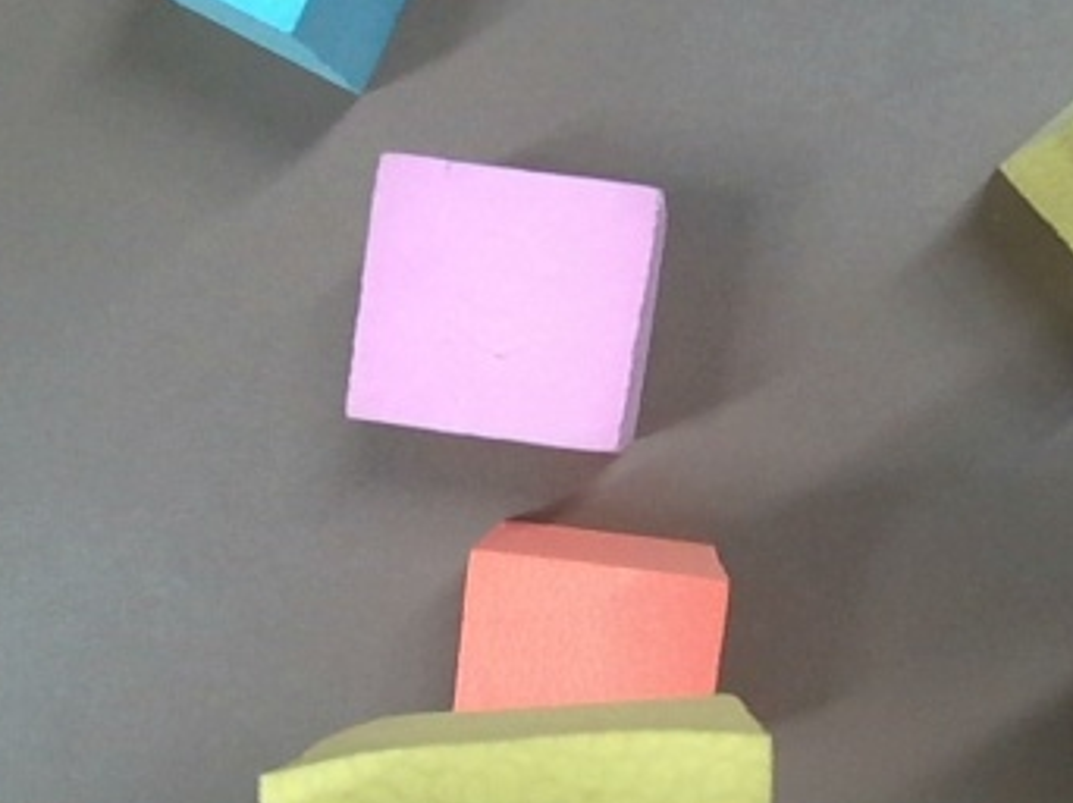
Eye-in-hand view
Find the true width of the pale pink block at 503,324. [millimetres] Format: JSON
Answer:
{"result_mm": 65}
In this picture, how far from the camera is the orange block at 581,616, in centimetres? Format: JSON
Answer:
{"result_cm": 27.6}
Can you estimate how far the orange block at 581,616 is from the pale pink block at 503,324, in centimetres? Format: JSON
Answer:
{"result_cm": 6.8}
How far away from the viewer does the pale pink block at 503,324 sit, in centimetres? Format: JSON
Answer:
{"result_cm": 27.1}
